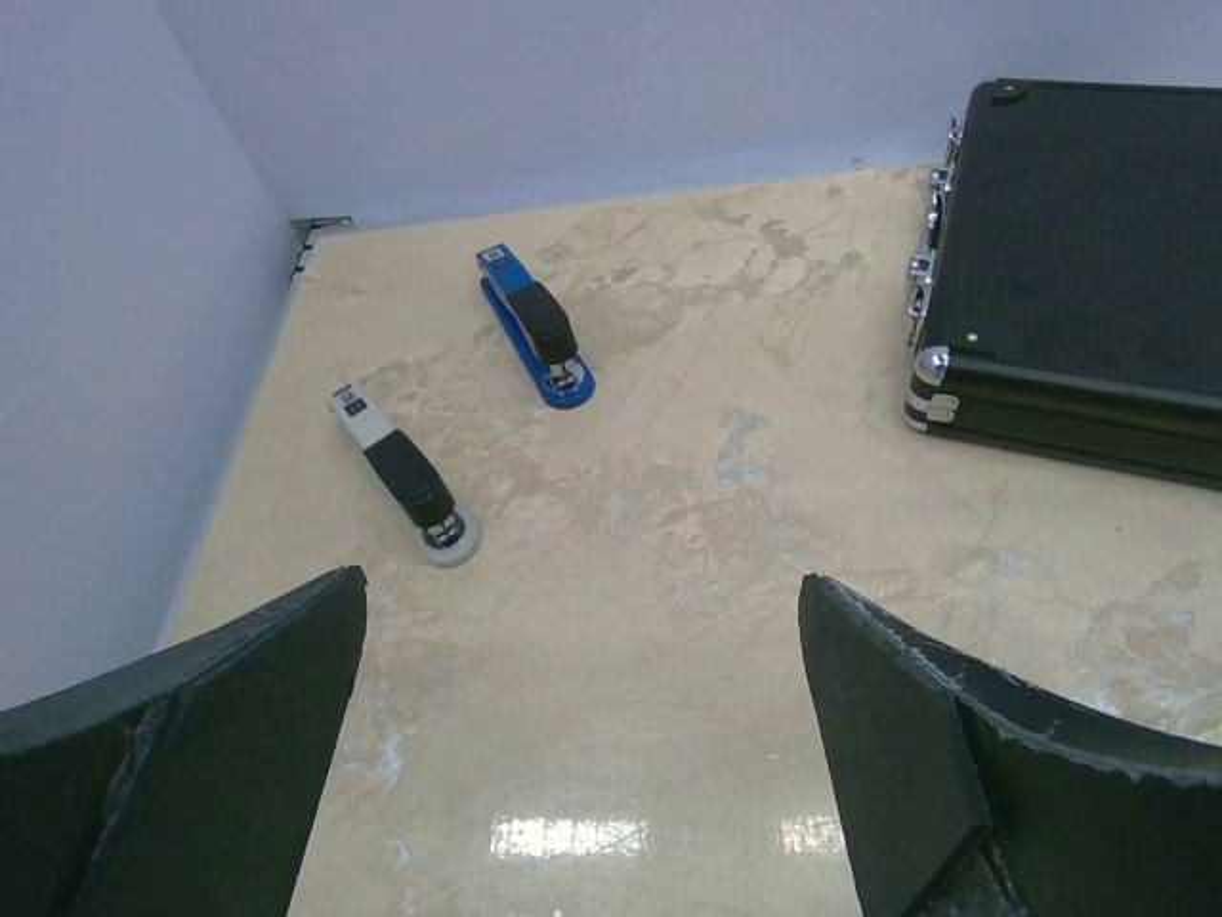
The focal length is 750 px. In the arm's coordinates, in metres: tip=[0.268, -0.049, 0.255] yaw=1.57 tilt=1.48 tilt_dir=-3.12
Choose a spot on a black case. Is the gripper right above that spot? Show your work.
Black case: pixel (1066, 266)
Spot straight below the gripper: (687, 826)
Offset right in the picture ≈ 0.240 m
Offset up in the picture ≈ 0.273 m
Picture right, in the arm's axes = (cos(yaw), sin(yaw)) = (cos(1.57), sin(1.57)) = (0.001, 1.000)
Picture up, in the arm's axes = (-sin(yaw), cos(yaw)) = (-1.000, 0.001)
Move = offset right × picture right + offset up × picture up = 0.240 × (0.001, 1.000) + 0.273 × (-1.000, 0.001) = (-0.273, 0.240) m
Goal = tip + move = (0.268, -0.049) + (-0.273, 0.240) = (-0.005, 0.191) m
Distance to move = √((-0.273)² + 0.240²) = 0.363 m
Lined up (within 0.02 m)? 0.363 ≥ 0.02, so no
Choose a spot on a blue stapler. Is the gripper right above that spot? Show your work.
Blue stapler: pixel (527, 310)
Spot straight below the gripper: (687, 826)
Offset right in the picture ≈ -0.080 m
Offset up in the picture ≈ 0.294 m
Picture right, in the arm's axes = (cos(yaw), sin(yaw)) = (cos(1.57), sin(1.57)) = (0.001, 1.000)
Picture up, in the arm's axes = (-sin(yaw), cos(yaw)) = (-1.000, 0.001)
Move = offset right × picture right + offset up × picture up = -0.080 × (0.001, 1.000) + 0.294 × (-1.000, 0.001) = (-0.294, -0.080) m
Goal = tip + move = (0.268, -0.049) + (-0.294, -0.080) = (-0.026, -0.129) m
Distance to move = √((-0.294)² + (-0.080)²) = 0.305 m
Lined up (within 0.02 m)? 0.305 ≥ 0.02, so no
